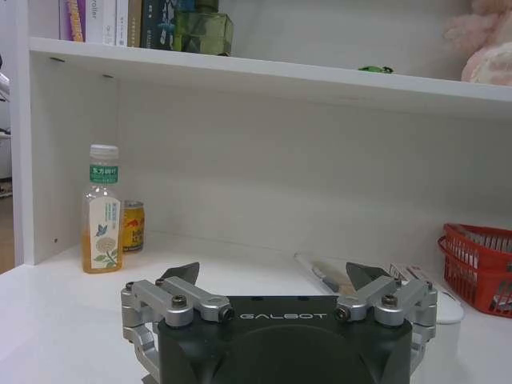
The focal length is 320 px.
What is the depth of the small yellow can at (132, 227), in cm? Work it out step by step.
Real span ≈ 9.5 cm
Opposite edges: (132, 251), (134, 201)
Span in the image = sqrt((134 - 132)^2 + (251 - 201)^2) = 50 px
Distance = focal length * real span / span in the image = 320 * 9.5 / 50 = 60.8 cm
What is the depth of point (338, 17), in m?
0.61
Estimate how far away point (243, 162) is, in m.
0.68
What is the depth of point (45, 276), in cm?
47.6
